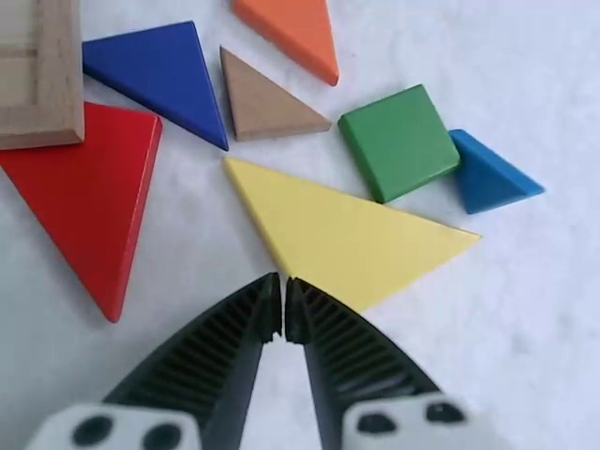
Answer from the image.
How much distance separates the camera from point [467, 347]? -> About 16.3 centimeters.
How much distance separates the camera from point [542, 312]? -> About 16.9 centimeters.
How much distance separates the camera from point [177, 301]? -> About 13.9 centimeters.
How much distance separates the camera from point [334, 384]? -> About 8.6 centimeters.
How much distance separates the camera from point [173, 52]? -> About 14.7 centimeters.
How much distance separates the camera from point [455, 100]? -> About 16.6 centimeters.
